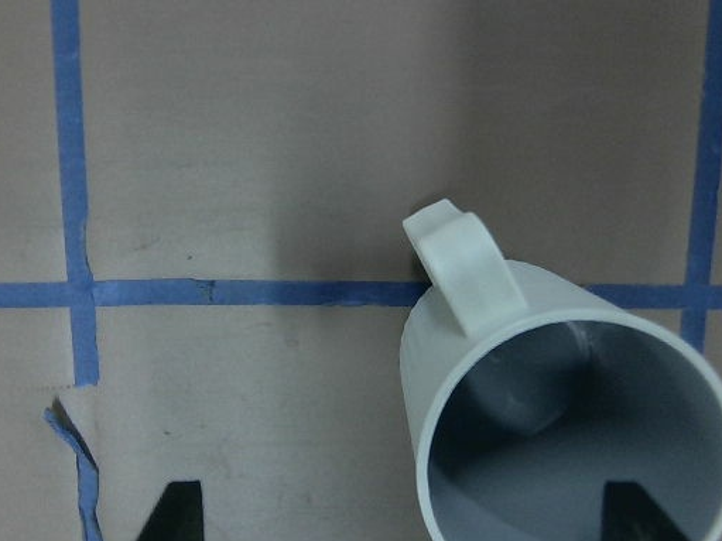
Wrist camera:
Say the depth of point [233, 360]. I need it in centimeters.
26.3
Depth estimate for point [209, 37], please. I need it in centimeters.
23.6
How far apart are point [108, 540] and point [62, 375] in real space, point to point? I need it in centimeters.
7.5
how about point [681, 225], is it farther than 40cm from the camera
Answer yes or no.
no
Where along the depth axis is point [62, 375], counting from the camera? I need it in centimeters.
26.3
Judging from the image, how far is point [681, 225] from point [209, 37]? I need it in centimeters.
19.0
In three-dimensional space, how far apart are point [270, 151] and point [139, 482]? I need it in centimeters.
14.8
